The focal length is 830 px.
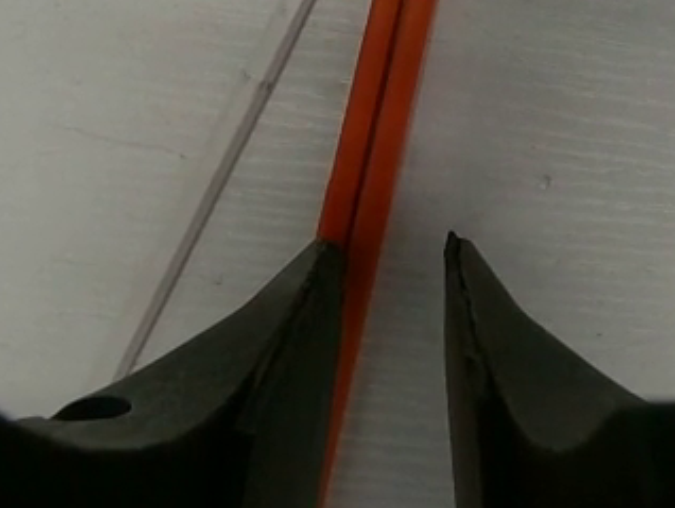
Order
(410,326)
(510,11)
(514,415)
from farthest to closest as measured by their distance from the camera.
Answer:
(410,326) → (510,11) → (514,415)

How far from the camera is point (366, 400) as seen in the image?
0.168m

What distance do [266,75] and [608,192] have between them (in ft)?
0.213

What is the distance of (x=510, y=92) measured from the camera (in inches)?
5.60

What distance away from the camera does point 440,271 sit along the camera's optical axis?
0.156 meters

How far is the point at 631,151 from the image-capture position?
14.3 centimetres

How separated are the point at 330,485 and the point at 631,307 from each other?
0.071 m

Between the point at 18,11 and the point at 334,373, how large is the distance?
8.6cm

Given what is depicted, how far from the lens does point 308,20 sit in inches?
5.65

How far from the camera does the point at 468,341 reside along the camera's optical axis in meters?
0.099

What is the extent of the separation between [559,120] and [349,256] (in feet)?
0.151

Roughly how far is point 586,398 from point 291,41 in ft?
0.294

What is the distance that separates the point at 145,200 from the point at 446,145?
5.8cm

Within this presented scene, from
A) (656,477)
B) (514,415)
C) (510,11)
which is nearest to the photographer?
(656,477)

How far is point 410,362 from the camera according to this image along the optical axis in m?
0.164

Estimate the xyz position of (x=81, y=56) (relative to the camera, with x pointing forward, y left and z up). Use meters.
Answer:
(0.152, 0.046, 0.036)

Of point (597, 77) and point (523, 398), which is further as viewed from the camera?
point (597, 77)

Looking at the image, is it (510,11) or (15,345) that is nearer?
(510,11)

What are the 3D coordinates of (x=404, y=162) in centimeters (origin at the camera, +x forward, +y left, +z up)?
(15.0, -1.2, 1.7)

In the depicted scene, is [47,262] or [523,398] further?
[47,262]

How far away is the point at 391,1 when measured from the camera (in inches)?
5.48

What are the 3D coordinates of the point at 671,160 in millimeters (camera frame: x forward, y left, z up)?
(142, -60, 16)

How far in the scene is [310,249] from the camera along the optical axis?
0.139m
